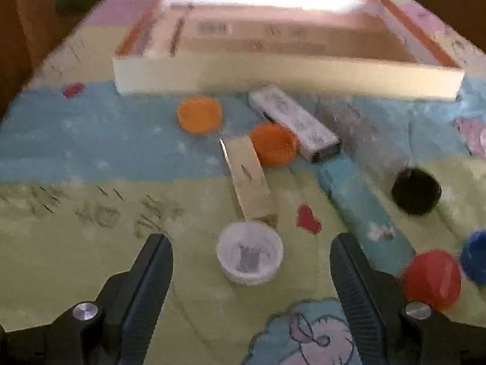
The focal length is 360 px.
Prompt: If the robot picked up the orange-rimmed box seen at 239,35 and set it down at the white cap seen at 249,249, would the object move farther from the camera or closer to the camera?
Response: Closer.

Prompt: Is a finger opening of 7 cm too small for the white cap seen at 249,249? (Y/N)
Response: N.

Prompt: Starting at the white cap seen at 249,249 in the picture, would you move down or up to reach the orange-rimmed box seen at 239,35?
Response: Up.

